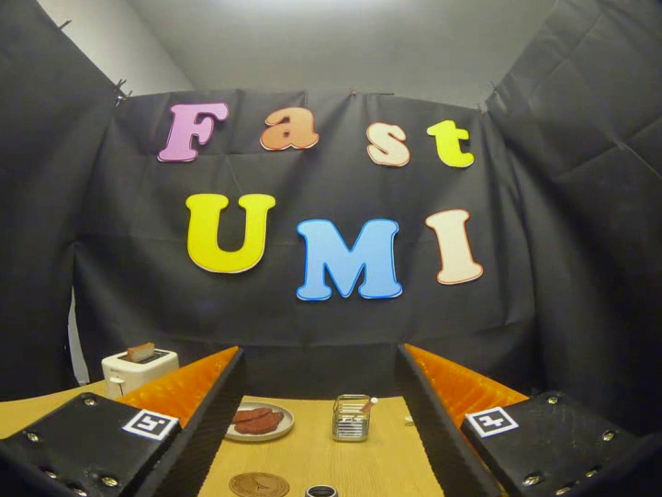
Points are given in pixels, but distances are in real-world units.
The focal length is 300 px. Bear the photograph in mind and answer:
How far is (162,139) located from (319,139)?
0.694 metres

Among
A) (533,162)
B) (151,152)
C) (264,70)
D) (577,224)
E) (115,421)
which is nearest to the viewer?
(115,421)

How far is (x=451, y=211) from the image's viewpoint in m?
0.898

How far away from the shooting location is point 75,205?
0.931 meters

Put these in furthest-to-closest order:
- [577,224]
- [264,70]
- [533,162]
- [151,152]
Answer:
[264,70] → [151,152] → [533,162] → [577,224]

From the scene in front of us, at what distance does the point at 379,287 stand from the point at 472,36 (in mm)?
2523

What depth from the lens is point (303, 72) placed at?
2.462 m

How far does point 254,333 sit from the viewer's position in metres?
0.849

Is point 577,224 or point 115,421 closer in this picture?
point 115,421

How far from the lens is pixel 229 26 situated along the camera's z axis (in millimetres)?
1895

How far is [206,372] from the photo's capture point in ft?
0.378

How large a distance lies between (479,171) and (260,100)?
95.2 centimetres

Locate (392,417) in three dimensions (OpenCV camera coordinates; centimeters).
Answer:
(14.0, 44.0, 57.0)

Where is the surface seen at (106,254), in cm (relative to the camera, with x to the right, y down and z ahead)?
(-87.0, 4.3, 93.2)

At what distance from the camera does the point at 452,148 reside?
0.987 metres

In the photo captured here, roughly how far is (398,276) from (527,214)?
48.2 cm

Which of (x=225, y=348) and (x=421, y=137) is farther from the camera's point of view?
(x=421, y=137)

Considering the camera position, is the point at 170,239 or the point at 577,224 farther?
the point at 170,239

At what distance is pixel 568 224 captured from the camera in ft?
2.107

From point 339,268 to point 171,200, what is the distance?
2.218ft

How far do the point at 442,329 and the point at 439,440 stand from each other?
799mm

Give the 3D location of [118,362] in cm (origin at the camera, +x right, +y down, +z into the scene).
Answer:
(-46.7, 30.1, 50.1)

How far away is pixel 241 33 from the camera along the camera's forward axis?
1998mm
